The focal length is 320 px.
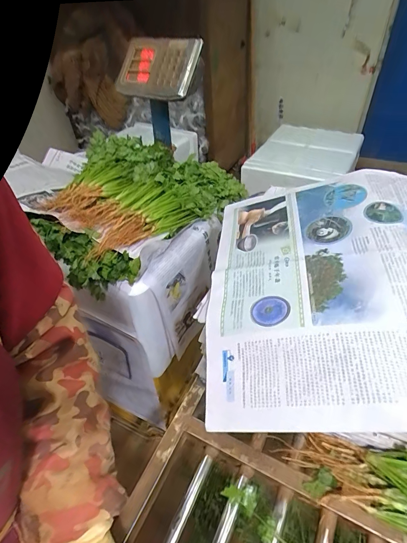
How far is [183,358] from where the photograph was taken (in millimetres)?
1151

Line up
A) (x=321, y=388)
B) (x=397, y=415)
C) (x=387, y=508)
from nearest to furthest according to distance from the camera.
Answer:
(x=397, y=415)
(x=321, y=388)
(x=387, y=508)

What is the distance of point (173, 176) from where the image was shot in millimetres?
741

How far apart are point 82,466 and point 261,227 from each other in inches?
15.05

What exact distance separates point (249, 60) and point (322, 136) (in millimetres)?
792

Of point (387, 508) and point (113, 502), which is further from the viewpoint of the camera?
point (387, 508)

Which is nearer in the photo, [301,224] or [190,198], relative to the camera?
[301,224]

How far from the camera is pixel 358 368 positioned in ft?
0.971

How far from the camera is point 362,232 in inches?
16.38

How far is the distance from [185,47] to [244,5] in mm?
1881

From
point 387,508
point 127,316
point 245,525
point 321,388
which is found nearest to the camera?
point 321,388

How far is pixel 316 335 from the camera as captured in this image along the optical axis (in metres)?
0.329

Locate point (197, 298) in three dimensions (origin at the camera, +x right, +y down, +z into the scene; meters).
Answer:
(-0.015, 0.062, 0.740)

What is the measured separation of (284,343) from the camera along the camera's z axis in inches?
13.35

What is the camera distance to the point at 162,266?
0.621m

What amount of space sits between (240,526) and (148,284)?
937 mm

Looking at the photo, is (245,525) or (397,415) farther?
(245,525)

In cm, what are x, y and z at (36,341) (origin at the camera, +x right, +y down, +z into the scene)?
(-17.7, 7.4, 33.7)

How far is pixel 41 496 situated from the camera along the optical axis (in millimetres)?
298

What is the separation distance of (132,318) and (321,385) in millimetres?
375

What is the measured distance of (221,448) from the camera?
481 millimetres

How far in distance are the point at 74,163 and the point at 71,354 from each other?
82.5 cm

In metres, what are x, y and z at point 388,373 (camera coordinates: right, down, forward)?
(0.166, 0.091, 0.286)
